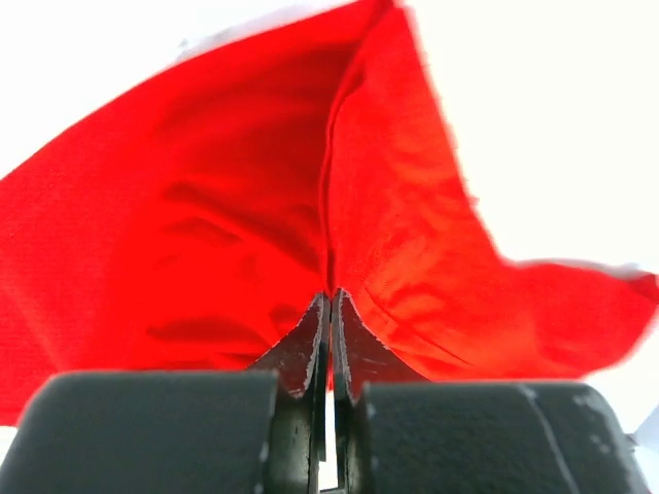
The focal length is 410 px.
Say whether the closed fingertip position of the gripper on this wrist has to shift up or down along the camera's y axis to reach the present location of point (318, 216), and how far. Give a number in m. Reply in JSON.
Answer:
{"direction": "up", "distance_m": 0.038}

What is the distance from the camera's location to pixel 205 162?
0.662ft

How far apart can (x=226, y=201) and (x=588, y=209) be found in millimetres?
317

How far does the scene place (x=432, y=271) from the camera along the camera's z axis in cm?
29.6

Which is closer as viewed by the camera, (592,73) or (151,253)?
(151,253)

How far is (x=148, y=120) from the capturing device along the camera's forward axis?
181 mm

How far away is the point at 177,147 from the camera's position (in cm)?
19.2

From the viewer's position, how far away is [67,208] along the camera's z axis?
0.185m

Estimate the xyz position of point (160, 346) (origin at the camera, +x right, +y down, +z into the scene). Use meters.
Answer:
(-0.102, 0.057, 0.233)

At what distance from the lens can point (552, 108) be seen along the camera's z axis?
0.283 m

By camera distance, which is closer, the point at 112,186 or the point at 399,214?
the point at 112,186

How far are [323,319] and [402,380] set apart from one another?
0.123ft

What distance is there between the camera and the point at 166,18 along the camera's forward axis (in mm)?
169

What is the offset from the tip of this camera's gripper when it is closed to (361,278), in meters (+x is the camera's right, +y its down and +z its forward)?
(0.019, 0.001, 0.119)

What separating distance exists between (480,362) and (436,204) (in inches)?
6.44

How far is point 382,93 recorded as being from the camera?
0.716 feet

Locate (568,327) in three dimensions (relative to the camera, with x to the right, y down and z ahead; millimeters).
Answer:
(224, 76, 384)

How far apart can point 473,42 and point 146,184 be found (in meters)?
0.198

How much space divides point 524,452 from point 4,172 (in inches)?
8.44

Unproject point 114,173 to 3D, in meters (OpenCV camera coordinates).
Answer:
(-0.102, -0.035, 0.186)

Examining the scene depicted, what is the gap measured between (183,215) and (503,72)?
211 millimetres

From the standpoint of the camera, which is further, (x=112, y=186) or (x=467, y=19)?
(x=467, y=19)

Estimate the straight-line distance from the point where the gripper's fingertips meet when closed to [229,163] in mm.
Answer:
101

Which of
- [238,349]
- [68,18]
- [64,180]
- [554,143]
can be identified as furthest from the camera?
[554,143]

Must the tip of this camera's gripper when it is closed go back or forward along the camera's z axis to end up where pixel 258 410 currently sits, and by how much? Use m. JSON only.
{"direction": "back", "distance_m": 0.116}

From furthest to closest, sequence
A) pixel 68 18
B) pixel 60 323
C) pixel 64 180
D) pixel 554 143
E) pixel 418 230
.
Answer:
pixel 554 143
pixel 418 230
pixel 60 323
pixel 64 180
pixel 68 18

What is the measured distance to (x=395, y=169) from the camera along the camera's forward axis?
245 mm
